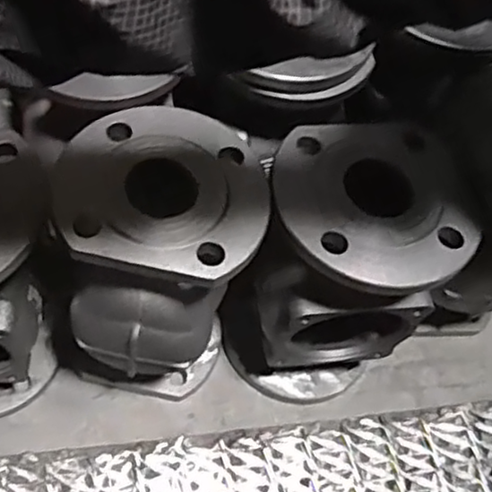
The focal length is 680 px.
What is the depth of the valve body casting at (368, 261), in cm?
61.5
